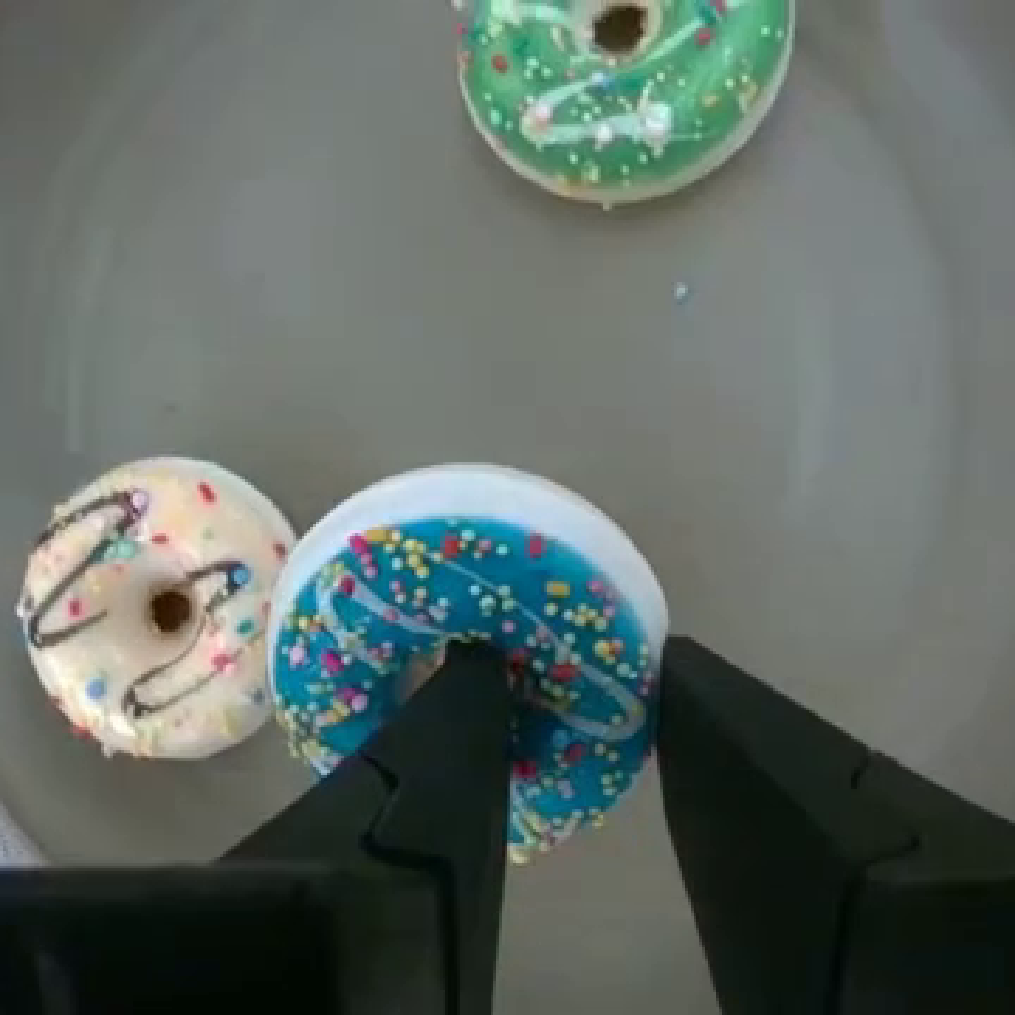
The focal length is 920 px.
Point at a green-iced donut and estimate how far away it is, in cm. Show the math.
Position in the image: (618, 80)
Opposite edges: (466, 104), (771, 104)
Span in the image = 771 - 466 = 305 px
Real span ~ 4.4 cm
Depth = focal length * real span / span in the image = 920 * 4.4 / 305 = 13.3 cm
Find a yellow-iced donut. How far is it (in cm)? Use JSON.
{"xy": [156, 610], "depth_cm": 15.0}
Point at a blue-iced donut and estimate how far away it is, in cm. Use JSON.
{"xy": [551, 599], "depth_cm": 9.4}
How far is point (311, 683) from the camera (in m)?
0.101
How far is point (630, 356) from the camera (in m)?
0.143
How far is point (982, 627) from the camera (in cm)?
12.6
